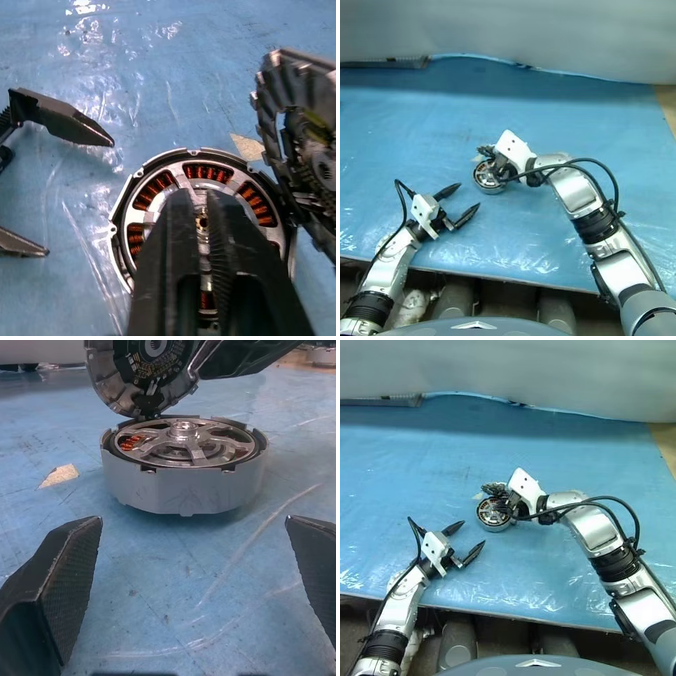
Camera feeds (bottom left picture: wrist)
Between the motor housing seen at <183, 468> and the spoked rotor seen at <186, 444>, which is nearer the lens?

The motor housing

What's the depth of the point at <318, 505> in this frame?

16.0cm

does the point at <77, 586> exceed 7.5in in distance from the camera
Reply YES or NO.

NO

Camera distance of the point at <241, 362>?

14.1cm

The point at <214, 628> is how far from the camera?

9.7cm

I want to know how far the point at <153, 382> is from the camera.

16.7cm

